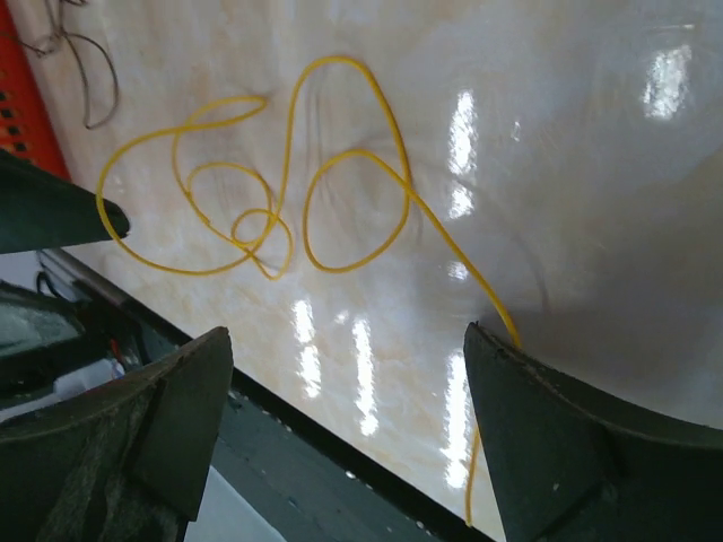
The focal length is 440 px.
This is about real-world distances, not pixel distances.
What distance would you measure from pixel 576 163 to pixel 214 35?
6.55 inches

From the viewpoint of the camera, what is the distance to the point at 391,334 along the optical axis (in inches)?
7.13

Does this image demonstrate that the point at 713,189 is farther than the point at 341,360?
No

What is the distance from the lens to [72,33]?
0.998ft

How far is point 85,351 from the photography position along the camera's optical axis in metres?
0.461

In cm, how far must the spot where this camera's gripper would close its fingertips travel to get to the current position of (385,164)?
6.0

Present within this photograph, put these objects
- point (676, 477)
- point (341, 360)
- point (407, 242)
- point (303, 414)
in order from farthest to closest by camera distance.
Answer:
point (303, 414)
point (341, 360)
point (407, 242)
point (676, 477)

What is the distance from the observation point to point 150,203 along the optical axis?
0.310m

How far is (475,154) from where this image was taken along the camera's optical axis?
0.424ft

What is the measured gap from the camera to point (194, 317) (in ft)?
1.058

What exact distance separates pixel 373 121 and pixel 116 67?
215 millimetres

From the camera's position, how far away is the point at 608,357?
0.122m

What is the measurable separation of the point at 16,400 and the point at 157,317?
0.161 metres

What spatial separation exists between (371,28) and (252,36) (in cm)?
6.5

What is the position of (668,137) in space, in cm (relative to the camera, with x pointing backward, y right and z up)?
(-9.6, 6.8, 3.0)

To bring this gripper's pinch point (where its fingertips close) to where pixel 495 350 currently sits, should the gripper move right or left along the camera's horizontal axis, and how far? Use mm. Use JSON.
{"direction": "right", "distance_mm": 40}

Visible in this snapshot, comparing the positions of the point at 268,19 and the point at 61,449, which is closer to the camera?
the point at 61,449

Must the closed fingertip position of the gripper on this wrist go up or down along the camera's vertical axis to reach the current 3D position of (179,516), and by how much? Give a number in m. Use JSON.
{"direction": "down", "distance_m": 0.036}

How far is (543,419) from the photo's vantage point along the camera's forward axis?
0.293 ft

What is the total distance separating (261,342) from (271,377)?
0.076 feet

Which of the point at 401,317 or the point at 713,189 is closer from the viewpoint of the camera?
the point at 713,189

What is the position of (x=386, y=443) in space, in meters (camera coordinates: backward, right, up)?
(-0.209, 0.012, -0.080)

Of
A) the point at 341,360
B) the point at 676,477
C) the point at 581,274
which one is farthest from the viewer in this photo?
the point at 341,360

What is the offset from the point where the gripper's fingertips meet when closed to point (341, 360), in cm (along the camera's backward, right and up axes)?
(-6.2, -0.6, -2.1)

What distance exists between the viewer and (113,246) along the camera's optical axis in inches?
15.93

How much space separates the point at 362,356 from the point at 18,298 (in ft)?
0.417

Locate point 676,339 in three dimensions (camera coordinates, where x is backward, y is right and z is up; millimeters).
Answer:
(-109, 78, -16)
